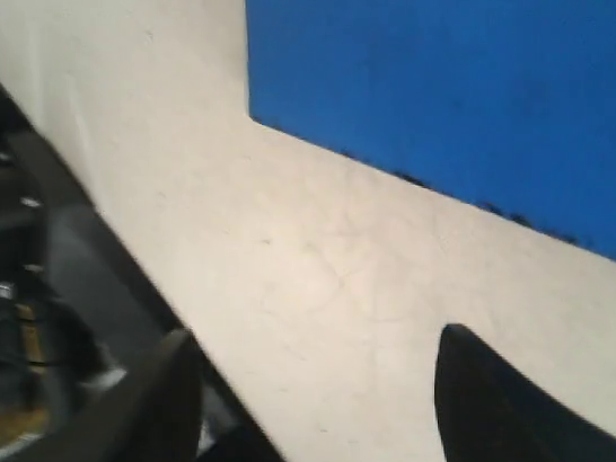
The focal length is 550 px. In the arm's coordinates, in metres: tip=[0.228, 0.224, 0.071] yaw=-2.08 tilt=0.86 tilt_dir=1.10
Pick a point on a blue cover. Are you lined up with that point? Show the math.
Blue cover: at (510, 90)
Spot straight below the gripper: (519, 267)
Offset right in the picture ≈ -0.008 m
Offset up in the picture ≈ 0.053 m
Picture right, in the arm's axes = (cos(yaw), sin(yaw)) = (cos(-2.08), sin(-2.08)) = (-0.487, -0.873)
Picture up, in the arm's axes = (-sin(yaw), cos(yaw)) = (0.873, -0.487)
Move = offset right * picture right + offset up * picture up = -0.008 * (-0.487, -0.873) + 0.053 * (0.873, -0.487) = (0.050, -0.019) m
Goal = tip + move = (0.228, 0.224) + (0.050, -0.019) = (0.278, 0.205) m
Length of the move = sqrt(0.050^2 + (-0.019)^2) = 0.053 m
Lined up (within 0.02 m)? 0.053 >= 0.02, so no
